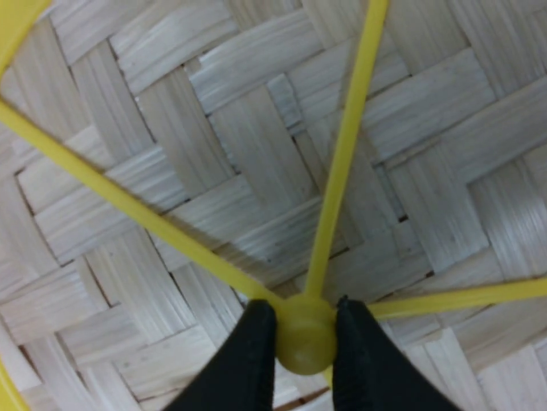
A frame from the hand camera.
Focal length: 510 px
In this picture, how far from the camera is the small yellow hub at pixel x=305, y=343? Roughly 105 millimetres.
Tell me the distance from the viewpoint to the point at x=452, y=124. Roughly 118 millimetres.
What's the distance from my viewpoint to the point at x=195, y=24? Roughly 117 millimetres.
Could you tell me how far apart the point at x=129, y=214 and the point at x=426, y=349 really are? Roughly 78 millimetres.
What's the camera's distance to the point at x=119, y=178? Roughly 123 millimetres.
